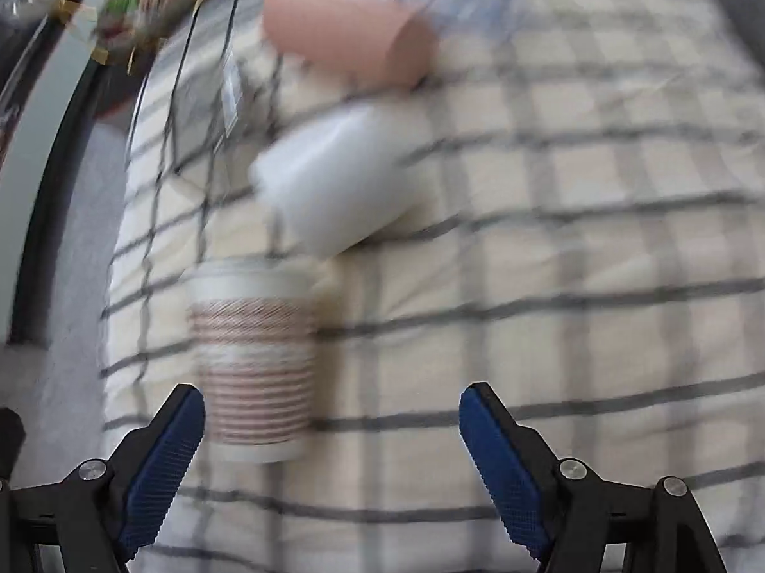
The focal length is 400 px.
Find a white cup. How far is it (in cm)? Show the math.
Location: (339, 177)
Edge pixels: (279, 215), (403, 139)
Apparent span = √((403 - 279)² + (215 - 139)²) = 145 px
Physical span ≈ 6.5 cm
Depth = focal length × physical span / apparent span = 400 × 6.5 / 145 = 17.9 cm
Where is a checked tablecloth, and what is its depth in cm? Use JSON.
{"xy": [615, 241], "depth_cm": 16.2}
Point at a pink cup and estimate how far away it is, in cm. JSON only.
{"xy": [352, 30], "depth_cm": 20.0}
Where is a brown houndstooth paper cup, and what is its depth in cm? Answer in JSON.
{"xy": [256, 357], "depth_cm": 16.4}
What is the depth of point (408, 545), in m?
0.169
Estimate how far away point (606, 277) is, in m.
0.161
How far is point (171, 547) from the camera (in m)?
0.223
